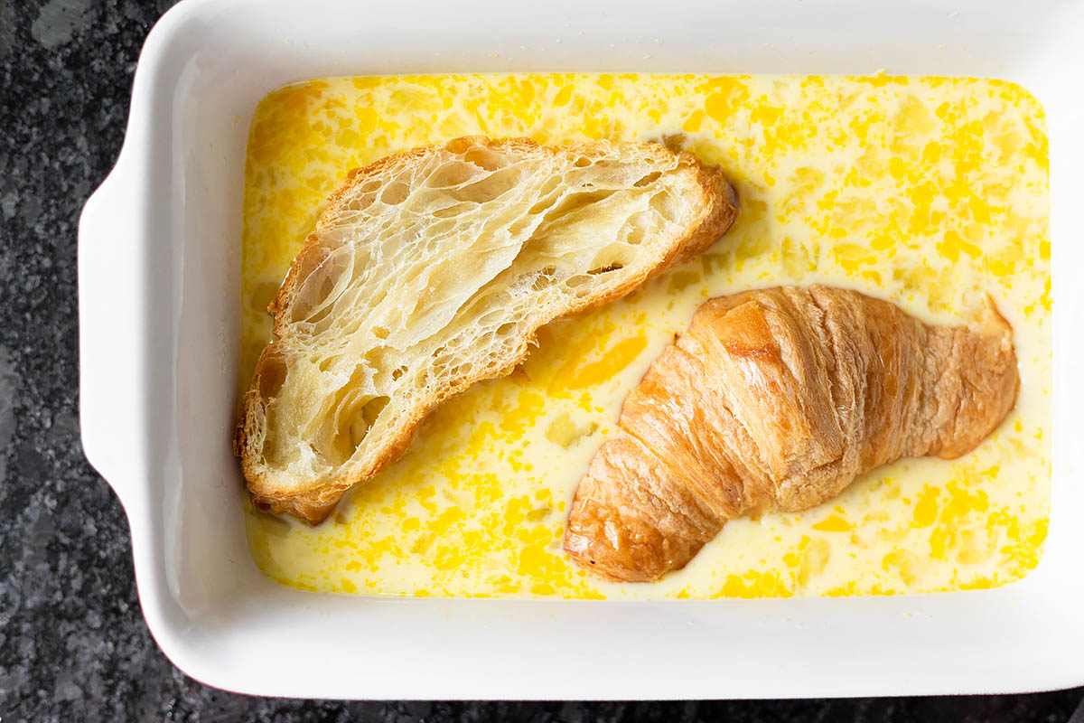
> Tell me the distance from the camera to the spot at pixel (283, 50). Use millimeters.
373
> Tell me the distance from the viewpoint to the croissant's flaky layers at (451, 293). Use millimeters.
376
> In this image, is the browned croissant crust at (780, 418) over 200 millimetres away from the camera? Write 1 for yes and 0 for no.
1
